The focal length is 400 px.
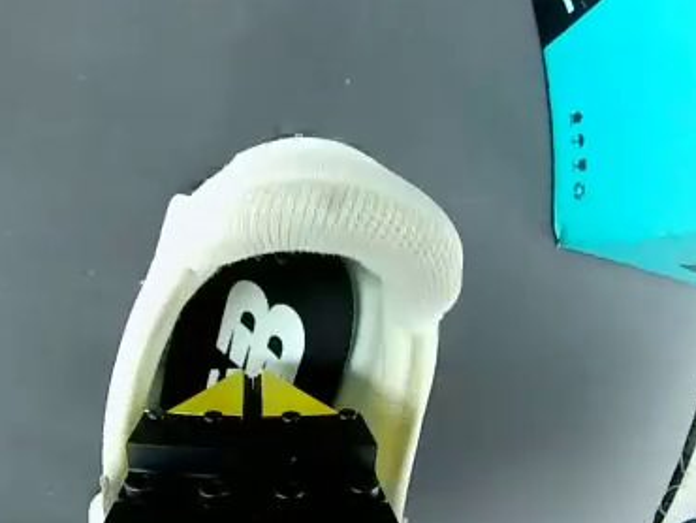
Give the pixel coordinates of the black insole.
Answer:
(260, 322)

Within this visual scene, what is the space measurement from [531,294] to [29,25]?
30.5cm

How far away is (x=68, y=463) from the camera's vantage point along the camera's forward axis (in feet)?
0.444

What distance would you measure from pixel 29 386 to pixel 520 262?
0.254 m

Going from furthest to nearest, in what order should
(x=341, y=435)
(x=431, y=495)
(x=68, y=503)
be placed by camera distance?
(x=431, y=495), (x=68, y=503), (x=341, y=435)

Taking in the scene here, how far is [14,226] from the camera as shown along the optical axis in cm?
12.7

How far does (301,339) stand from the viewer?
0.420 ft

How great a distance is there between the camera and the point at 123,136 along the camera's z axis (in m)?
0.143

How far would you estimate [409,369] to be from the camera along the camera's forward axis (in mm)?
112

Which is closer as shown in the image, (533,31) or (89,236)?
(89,236)

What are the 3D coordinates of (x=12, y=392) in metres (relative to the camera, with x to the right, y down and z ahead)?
(-0.147, 0.066, 0.127)

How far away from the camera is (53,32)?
128mm

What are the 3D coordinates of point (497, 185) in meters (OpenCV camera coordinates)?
(0.082, -0.039, 0.203)

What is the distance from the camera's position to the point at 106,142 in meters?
0.141

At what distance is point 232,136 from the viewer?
159 mm

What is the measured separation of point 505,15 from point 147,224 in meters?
0.247

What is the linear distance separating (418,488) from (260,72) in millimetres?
226

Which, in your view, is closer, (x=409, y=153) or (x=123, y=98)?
(x=123, y=98)
